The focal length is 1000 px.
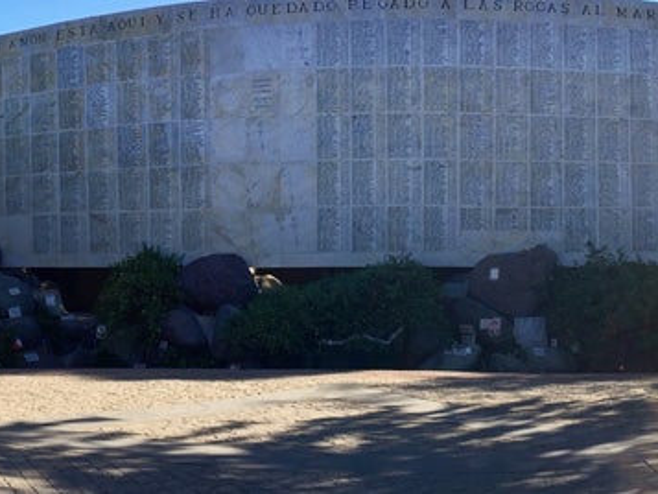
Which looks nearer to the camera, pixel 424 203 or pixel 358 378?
pixel 358 378

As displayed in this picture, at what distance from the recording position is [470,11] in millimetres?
17998

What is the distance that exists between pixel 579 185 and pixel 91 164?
9170mm

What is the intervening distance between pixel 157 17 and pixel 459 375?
9263mm

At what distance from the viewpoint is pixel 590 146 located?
61.1 feet

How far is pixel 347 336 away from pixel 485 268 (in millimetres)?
2923

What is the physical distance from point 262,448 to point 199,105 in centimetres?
1120

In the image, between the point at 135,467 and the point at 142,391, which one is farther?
the point at 142,391

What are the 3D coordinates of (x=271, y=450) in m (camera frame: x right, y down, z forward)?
(-0.46, 1.65, 8.11)

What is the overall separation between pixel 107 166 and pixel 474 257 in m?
7.11

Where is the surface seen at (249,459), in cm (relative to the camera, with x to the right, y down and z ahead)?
(-62, 165, 778)

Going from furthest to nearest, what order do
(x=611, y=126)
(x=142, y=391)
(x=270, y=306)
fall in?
(x=611, y=126) > (x=270, y=306) > (x=142, y=391)

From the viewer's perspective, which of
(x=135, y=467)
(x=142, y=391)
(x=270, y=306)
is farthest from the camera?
(x=270, y=306)

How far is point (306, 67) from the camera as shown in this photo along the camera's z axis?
17.9 metres

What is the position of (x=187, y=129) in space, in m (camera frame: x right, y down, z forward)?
(-2.63, -2.17, 18.45)

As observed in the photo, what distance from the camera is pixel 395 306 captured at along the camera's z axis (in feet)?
52.6

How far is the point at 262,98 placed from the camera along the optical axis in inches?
711

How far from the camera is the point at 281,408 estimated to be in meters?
10.3

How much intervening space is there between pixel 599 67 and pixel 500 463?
1252 centimetres

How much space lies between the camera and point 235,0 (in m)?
18.3

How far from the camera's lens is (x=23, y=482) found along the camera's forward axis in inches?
273

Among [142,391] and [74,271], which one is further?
[74,271]

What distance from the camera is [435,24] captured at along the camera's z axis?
58.7 ft
